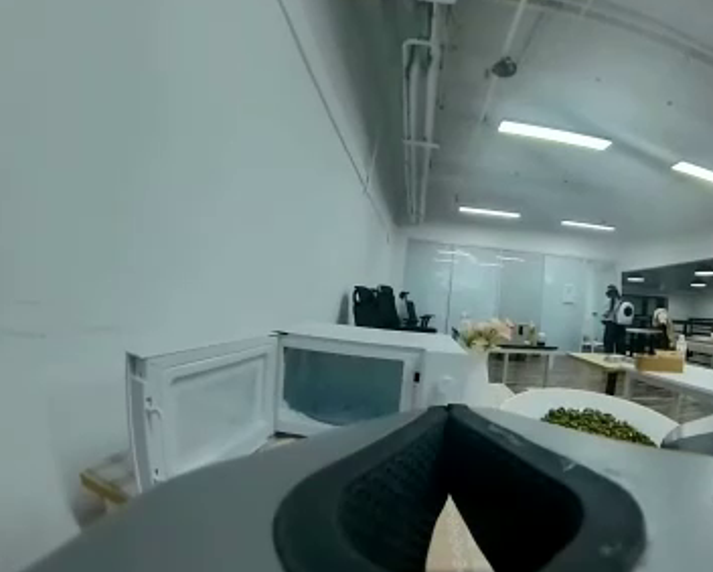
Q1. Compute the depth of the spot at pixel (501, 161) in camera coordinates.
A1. 4.46m

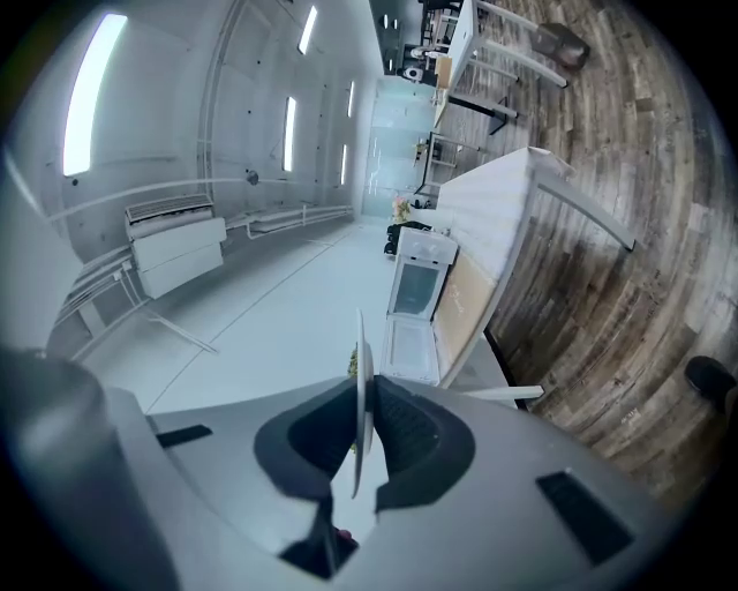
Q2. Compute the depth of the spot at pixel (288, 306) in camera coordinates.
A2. 1.39m

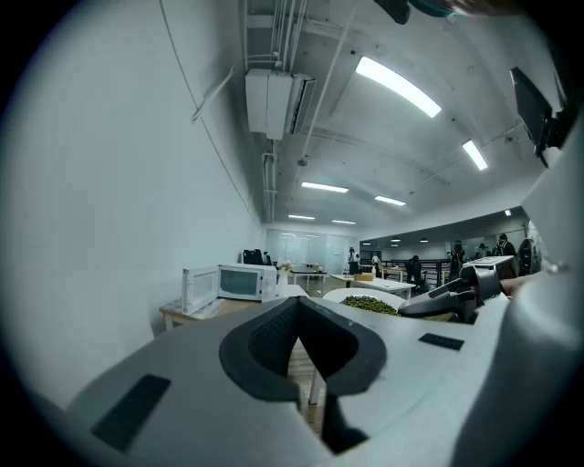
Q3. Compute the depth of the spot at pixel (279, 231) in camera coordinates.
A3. 5.90m

